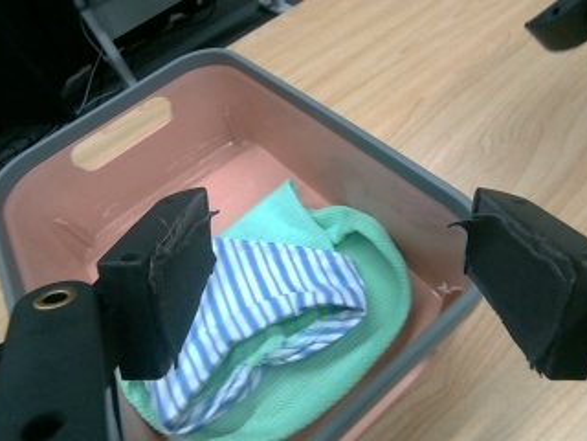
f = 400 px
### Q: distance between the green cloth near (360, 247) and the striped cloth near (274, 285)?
~6.2 centimeters

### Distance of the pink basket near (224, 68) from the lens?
It's 30.8 centimeters away.

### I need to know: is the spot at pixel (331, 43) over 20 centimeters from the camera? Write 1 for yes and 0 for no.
1

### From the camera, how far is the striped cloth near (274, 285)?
Depth: 23.5 centimeters.

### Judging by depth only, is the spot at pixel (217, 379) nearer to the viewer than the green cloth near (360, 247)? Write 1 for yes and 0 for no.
1

